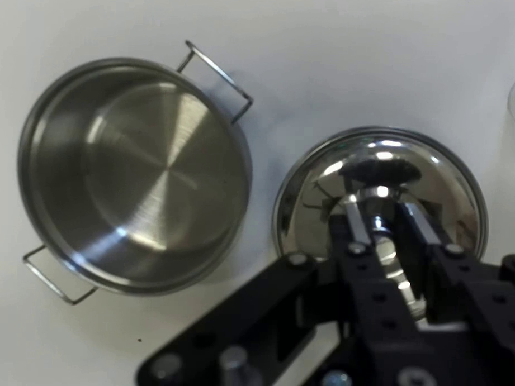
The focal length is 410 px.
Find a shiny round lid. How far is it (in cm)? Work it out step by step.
Pixel: (386, 163)
Opposite edges: (279, 192), (481, 192)
Size in the image = 481 - 279 = 202 px
Physical size ≈ 8.9 cm
Depth = focal length * physical size / size in the image = 410 * 8.9 / 202 = 18.1 cm
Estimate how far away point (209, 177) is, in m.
0.20
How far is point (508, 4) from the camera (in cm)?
17.2
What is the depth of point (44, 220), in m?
0.17
